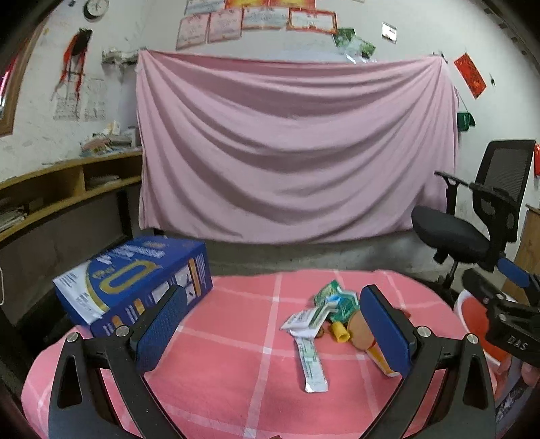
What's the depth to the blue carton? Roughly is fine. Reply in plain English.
Seen from the camera, the blue carton lies at a depth of 16 cm.
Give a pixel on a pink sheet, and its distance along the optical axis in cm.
(x=290, y=148), 92 cm
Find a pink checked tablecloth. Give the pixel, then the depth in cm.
(x=236, y=371), 16 cm
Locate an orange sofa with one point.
I don't see any orange sofa in this image.
